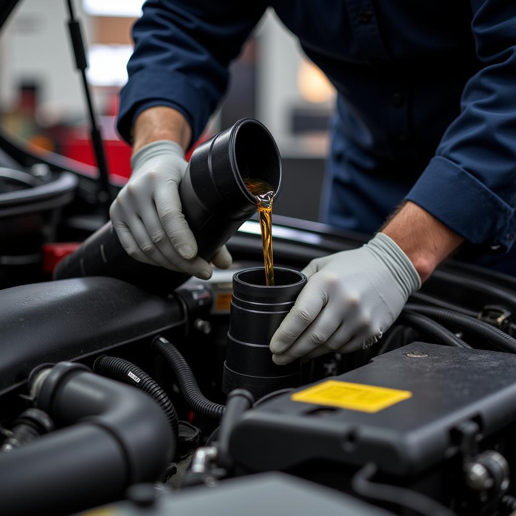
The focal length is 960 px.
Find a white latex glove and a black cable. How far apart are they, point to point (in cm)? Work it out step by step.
White latex glove: at (346, 302), depth ≈ 100.4 cm
Black cable: at (138, 382), depth ≈ 93.3 cm
Difference in the image plane ≈ 22.2 cm
Depth difference = 100.4 - 93.3 = 7.1 cm
Straight-line distance = √(difference in the image plane² + depth difference²) = √(22.2² + 7.1²) = 23.3 cm
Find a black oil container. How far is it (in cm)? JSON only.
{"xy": [199, 206], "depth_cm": 103.6}
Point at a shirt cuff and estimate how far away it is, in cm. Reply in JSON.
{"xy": [162, 95], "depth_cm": 130.9}
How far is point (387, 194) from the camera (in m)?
1.470
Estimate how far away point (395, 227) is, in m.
1.092
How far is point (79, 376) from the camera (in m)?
0.838
